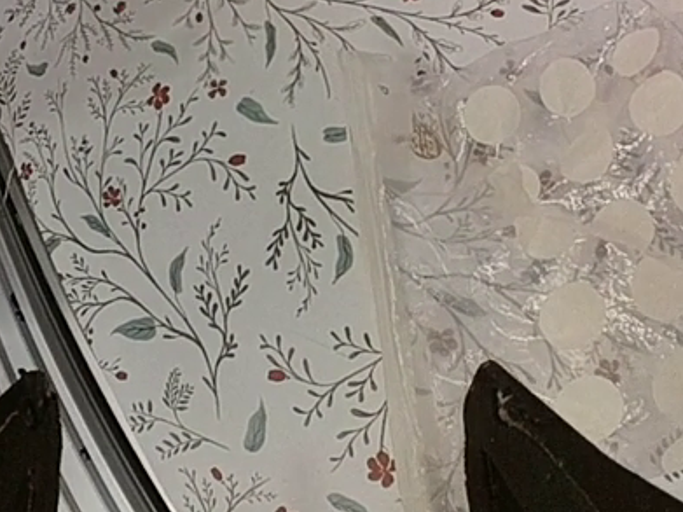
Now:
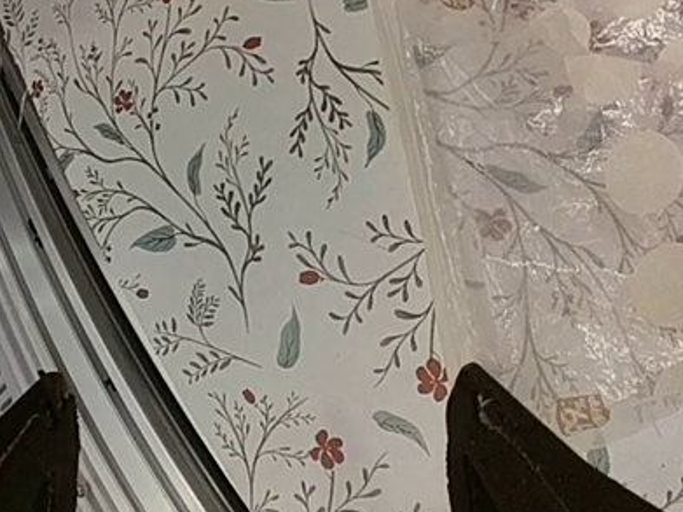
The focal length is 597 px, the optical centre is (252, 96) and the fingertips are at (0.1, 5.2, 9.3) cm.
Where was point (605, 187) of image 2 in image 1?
[540, 320]
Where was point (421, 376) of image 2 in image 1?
[372, 466]
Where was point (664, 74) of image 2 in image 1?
[598, 234]
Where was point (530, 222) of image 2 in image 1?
[474, 343]
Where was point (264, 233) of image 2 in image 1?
[238, 333]
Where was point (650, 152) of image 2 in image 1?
[580, 297]
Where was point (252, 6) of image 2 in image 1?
[239, 124]
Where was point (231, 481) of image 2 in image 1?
out of view
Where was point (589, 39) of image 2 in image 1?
[538, 194]
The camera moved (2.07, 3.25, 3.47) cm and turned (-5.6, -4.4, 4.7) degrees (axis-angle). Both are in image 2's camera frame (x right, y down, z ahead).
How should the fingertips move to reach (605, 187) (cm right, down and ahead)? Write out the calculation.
Match in image 1: (540, 320)
Lens distortion: too large to triangulate
Estimated depth ~ 18.0 cm
Right of the camera ~ 12.2 cm
Down from the camera ~ 3.1 cm
Offset = (right, down, depth) - fingertips = (12.2, 3.1, 18.0) - (0.1, 5.2, 9.3) = (12.1, -2.1, 8.7) cm
Between the fingers? no
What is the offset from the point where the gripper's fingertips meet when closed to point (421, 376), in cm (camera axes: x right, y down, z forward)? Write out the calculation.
Match in image 1: (372, 466)
Lens distortion: too large to triangulate
Estimated depth ~ 23.7 cm
Right of the camera ~ 7.5 cm
Down from the camera ~ 12.4 cm
Offset = (right, down, depth) - fingertips = (7.5, 12.4, 23.7) - (0.1, 5.2, 9.3) = (7.4, 7.2, 14.4) cm
Between the fingers? no
